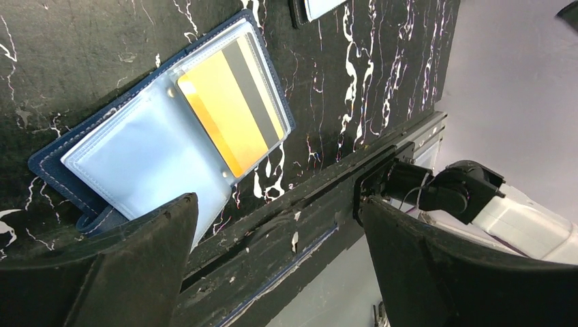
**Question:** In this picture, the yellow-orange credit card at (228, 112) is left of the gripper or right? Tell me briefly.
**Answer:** Easy: left.

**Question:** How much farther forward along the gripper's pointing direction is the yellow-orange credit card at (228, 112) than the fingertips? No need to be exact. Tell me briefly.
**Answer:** The yellow-orange credit card at (228, 112): 3 inches.

